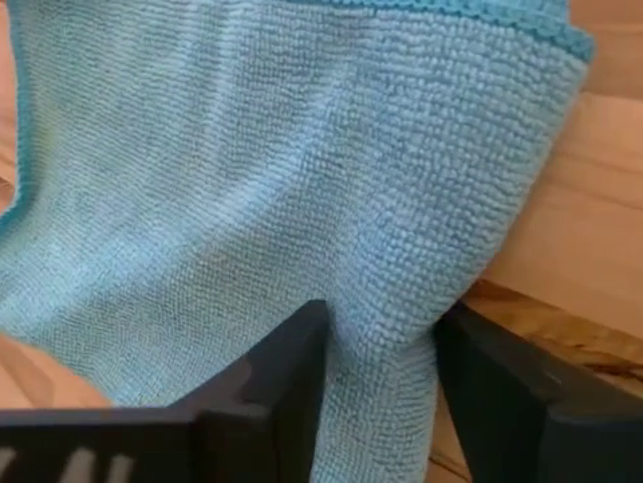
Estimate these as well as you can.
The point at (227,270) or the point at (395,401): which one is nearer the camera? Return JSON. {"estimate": "point at (395,401)"}
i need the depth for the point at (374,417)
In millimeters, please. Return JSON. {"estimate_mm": 104}
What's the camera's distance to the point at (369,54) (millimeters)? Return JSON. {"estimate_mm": 95}
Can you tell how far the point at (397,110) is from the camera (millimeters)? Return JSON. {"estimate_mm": 88}
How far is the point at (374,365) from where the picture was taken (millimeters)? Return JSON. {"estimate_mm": 100}
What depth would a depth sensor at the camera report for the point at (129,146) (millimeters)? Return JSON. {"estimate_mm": 158}
